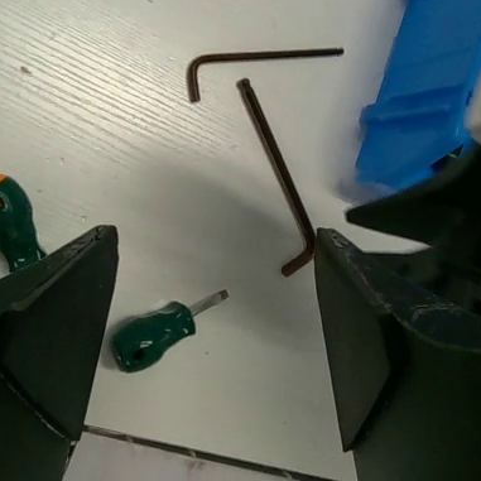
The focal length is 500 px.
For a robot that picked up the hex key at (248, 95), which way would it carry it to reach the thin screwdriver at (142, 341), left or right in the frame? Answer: Left.
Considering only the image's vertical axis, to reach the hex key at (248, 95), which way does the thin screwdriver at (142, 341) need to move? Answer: Up.
